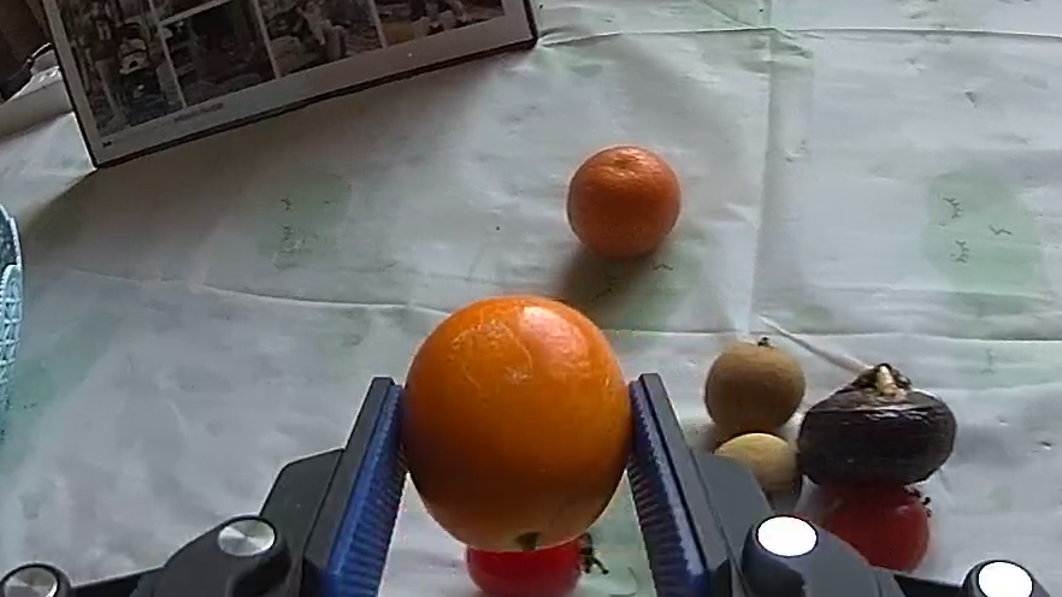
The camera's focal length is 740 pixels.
Suppose the small tan round fruit seen at (753,389) gets towed away from the orange seen at (512,394). Which side of the small tan round fruit seen at (753,389) is at the back, right or left?
Answer:
Left
After img = np.fliplr(img), which side of the orange seen at (512,394) is the dark wrinkled fruit seen at (873,432) on, right or left?
Answer:
Left
Assuming x increases rightward, does the small tan round fruit seen at (753,389) have a smaller x-coordinate than the image's centre pixel?
Answer:
No
